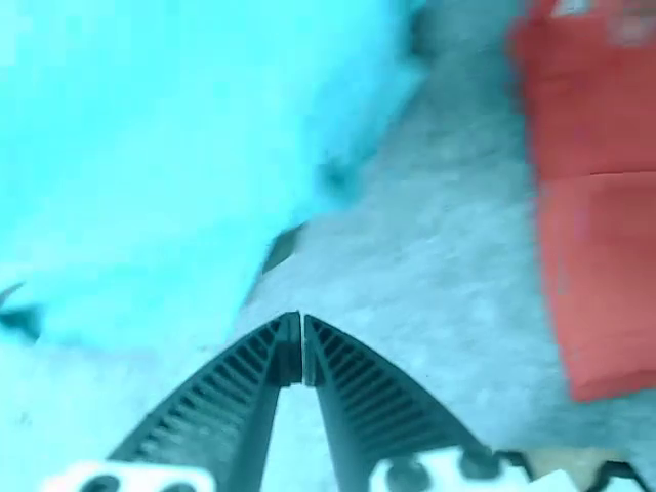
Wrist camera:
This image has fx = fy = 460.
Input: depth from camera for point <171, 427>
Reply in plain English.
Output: Close to 87 millimetres.
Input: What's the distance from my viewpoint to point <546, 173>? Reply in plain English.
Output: Close to 201 millimetres.
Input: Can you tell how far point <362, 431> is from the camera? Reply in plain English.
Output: Point <362, 431> sits about 87 millimetres away.
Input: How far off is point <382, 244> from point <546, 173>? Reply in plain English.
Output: Looks like 78 millimetres.
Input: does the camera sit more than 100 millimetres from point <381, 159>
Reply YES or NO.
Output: YES
